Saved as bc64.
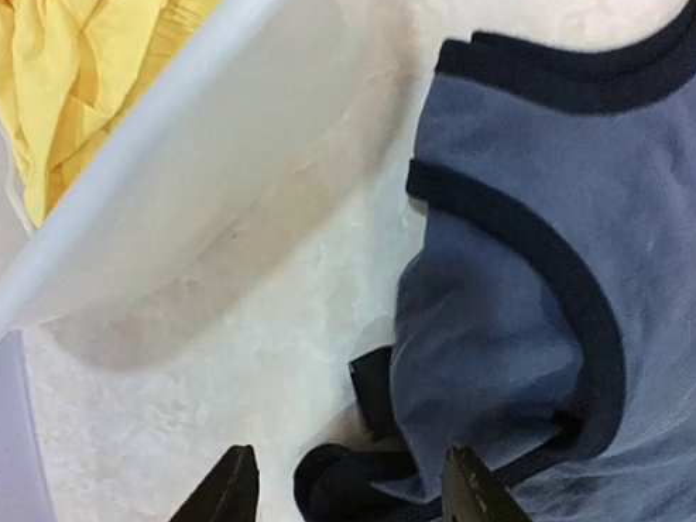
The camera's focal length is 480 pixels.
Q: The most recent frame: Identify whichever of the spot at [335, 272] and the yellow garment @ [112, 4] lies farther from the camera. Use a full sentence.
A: Ranking the spot at [335, 272] and the yellow garment @ [112, 4] by depth, the farther comes out as the spot at [335, 272].
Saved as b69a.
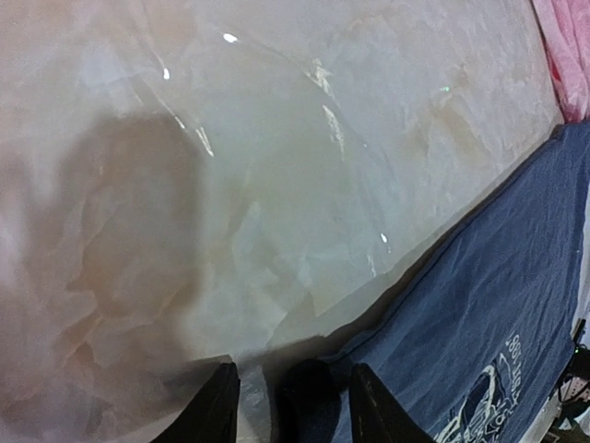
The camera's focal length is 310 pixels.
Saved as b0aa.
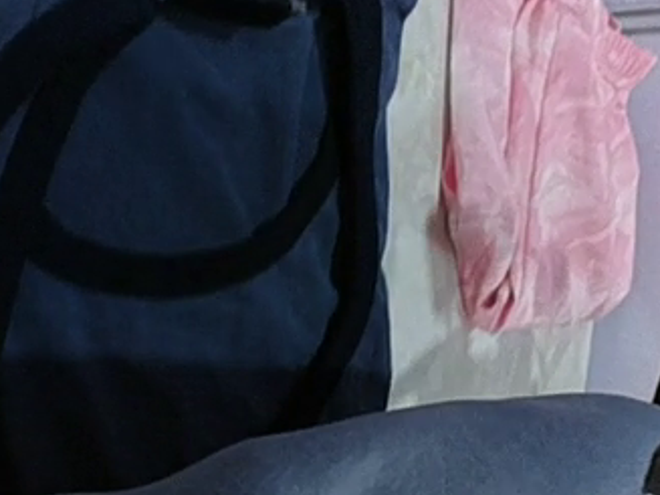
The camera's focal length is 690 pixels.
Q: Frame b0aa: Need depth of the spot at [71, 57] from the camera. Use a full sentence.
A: Judging by eye, the spot at [71, 57] is 18.8 cm from the camera.
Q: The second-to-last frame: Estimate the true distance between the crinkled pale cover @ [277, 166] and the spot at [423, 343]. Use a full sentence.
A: Taking depth into account, the crinkled pale cover @ [277, 166] and the spot at [423, 343] are 10.8 cm apart.
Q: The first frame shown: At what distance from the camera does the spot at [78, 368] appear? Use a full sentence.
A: Relative to the camera, the spot at [78, 368] sits at a depth of 27.5 cm.
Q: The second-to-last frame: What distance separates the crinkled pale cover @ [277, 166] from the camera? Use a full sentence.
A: The camera's distance to the crinkled pale cover @ [277, 166] comes out to 9.6 cm.
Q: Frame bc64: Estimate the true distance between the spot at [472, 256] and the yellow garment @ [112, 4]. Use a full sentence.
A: The straight-line distance between the spot at [472, 256] and the yellow garment @ [112, 4] is 17.8 cm.
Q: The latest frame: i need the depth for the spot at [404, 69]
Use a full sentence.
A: The depth of the spot at [404, 69] is 35.0 cm.
